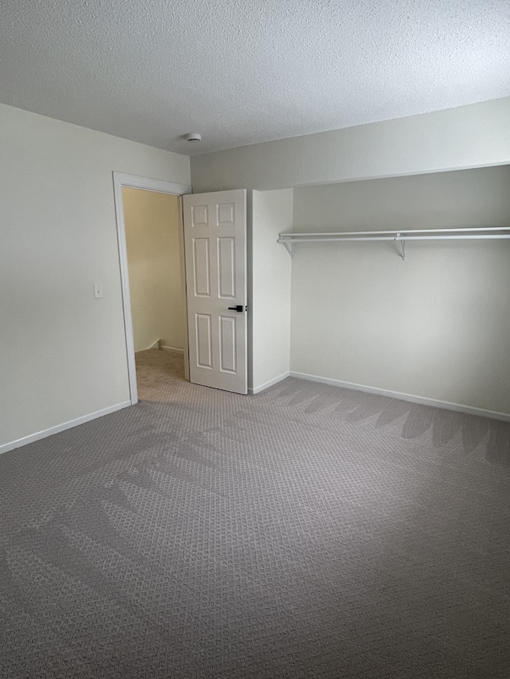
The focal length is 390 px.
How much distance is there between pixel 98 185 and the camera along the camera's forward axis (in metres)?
3.26

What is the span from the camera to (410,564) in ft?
6.12

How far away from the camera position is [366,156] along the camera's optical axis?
3004 millimetres

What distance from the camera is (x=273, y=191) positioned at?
3.93 metres

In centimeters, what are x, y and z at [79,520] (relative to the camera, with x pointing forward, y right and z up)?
(218, -99, -102)

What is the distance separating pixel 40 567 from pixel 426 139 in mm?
3481

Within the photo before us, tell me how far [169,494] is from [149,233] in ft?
13.6

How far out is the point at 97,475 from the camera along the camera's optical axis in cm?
263

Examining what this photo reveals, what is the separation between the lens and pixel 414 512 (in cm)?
224

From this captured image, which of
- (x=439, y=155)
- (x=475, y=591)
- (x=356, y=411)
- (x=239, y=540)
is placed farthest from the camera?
(x=356, y=411)

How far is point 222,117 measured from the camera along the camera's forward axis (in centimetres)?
284

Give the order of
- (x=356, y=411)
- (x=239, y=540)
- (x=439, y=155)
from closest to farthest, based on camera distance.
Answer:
(x=239, y=540), (x=439, y=155), (x=356, y=411)

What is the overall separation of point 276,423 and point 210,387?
3.83 feet

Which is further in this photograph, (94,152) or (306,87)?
(94,152)

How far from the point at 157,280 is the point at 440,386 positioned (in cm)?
398

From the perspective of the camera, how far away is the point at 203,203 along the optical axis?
3894 mm

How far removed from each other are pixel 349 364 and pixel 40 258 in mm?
3069

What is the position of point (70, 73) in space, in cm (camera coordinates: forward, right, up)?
(214, -101, 145)

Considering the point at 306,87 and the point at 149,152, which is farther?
the point at 149,152

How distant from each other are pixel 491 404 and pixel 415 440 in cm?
93

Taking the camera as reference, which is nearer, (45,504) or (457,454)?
(45,504)

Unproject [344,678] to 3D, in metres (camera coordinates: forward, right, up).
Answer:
(1.37, 0.32, -1.21)

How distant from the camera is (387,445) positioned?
3003 mm
